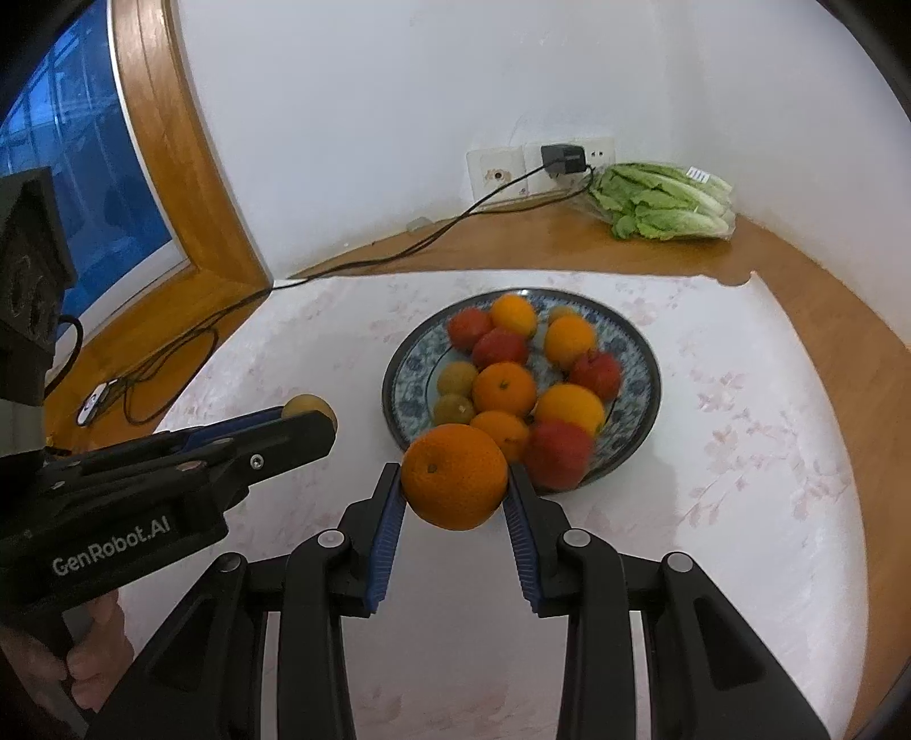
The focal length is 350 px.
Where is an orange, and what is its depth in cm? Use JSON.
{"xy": [454, 468], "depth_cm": 9.9}
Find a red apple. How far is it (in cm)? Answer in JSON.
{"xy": [596, 371], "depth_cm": 18.3}
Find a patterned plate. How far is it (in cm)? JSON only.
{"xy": [409, 383], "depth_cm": 23.4}
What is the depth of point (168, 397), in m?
0.320
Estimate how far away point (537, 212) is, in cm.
44.5
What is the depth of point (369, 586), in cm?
6.8
